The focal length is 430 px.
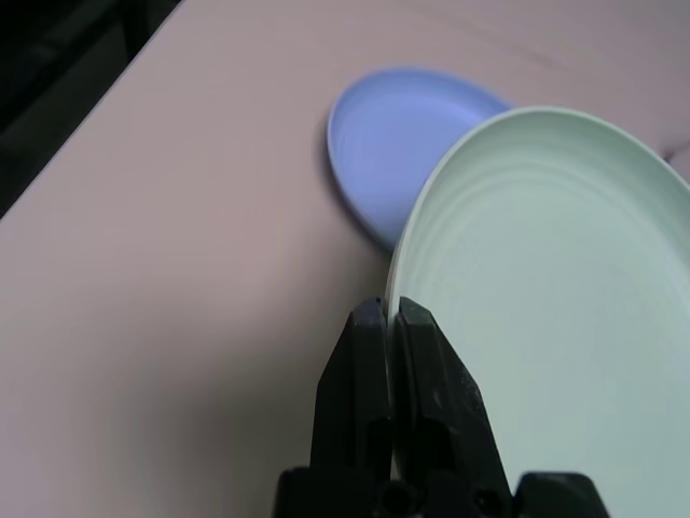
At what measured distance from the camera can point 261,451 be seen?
0.192m

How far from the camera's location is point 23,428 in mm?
170

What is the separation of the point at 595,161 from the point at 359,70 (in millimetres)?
230

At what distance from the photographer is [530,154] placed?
0.553 feet

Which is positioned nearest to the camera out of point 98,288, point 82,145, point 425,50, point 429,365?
point 429,365

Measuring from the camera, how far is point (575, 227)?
0.176 m

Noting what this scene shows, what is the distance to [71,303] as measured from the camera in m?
0.199

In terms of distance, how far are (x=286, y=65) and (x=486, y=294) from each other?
0.258 metres

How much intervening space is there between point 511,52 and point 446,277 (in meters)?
0.397

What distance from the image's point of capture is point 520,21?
0.487m

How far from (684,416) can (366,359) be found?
15.7cm

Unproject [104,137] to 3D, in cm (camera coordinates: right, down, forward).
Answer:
(-14.5, -7.5, 24.9)

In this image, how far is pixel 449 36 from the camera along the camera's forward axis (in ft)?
1.391

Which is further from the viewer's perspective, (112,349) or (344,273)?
(344,273)

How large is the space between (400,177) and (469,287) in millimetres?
157

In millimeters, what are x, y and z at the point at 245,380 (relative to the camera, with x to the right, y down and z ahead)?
(-49, 57, 205)

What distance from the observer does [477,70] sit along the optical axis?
406 mm

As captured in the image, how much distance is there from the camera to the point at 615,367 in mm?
167

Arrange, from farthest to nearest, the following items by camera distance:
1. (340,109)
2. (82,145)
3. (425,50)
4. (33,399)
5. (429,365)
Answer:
(425,50), (340,109), (82,145), (33,399), (429,365)

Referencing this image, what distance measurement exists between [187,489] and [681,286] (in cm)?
22.9

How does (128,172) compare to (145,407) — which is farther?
(128,172)

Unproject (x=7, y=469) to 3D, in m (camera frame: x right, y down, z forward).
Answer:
(-0.133, 0.081, 0.163)

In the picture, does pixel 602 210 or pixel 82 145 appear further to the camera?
pixel 82 145
